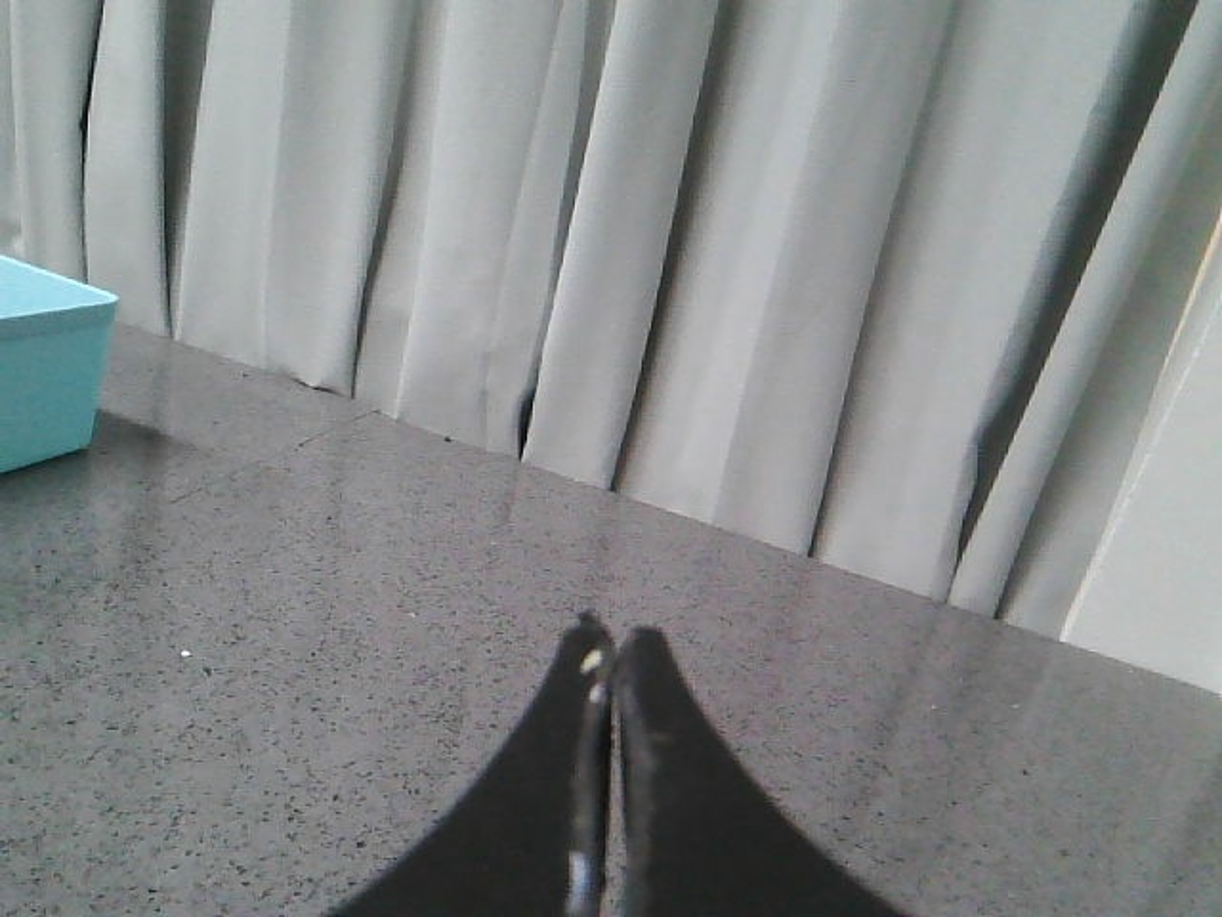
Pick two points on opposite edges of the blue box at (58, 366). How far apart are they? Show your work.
Physical size ~ 11.4 cm
Endpoints: (58, 276), (58, 453)
Size in the image = 453 - 276 = 177 px
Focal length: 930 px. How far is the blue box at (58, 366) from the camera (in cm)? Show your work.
Distance from the camera = focal length * physical size / size in the image = 930 * 11.4 / 177 = 59.9 cm
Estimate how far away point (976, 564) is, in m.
0.693
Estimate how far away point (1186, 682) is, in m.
0.670
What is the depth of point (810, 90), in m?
0.634
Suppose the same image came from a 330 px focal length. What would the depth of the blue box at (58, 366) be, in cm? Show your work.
Distance from the camera = focal length * physical size / size in the image = 330 * 11.4 / 177 = 21.3 cm
